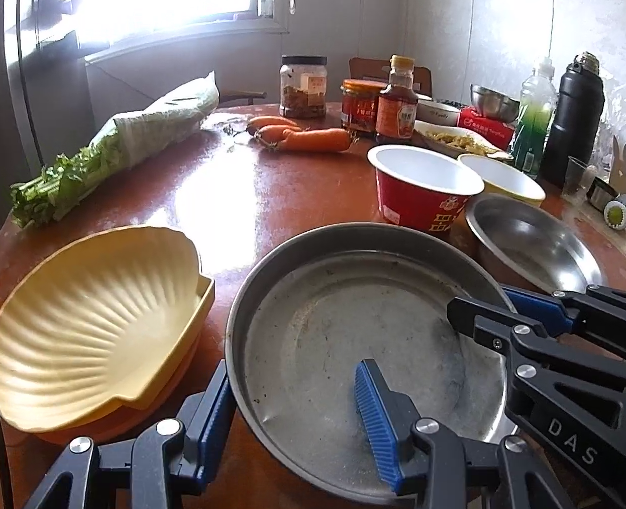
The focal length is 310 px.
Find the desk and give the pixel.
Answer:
(222, 197)

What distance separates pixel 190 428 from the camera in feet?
0.237

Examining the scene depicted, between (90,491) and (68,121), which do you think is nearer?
(90,491)

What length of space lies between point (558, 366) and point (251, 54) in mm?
1493

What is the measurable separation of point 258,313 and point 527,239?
0.265 metres

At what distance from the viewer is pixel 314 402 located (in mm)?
118

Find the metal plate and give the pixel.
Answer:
(353, 353)

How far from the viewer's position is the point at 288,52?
121.5 centimetres

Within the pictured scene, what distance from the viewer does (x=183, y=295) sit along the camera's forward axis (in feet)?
0.538

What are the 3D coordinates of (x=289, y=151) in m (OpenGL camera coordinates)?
(-0.032, 0.146, -0.417)

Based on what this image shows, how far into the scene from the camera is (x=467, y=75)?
3.376ft

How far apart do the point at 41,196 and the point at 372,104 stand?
0.493 meters

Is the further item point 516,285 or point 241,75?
point 241,75

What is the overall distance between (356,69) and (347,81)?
87.6 cm

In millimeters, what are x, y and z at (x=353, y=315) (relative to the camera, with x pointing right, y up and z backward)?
(20, -30, -151)

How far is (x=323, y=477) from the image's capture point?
92 millimetres

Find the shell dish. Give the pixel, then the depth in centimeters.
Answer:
(97, 318), 15.5 centimeters

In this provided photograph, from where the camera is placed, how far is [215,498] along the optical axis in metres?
0.096

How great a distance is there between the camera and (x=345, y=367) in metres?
0.132

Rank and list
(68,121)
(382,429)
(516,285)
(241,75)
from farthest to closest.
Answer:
(241,75)
(68,121)
(516,285)
(382,429)
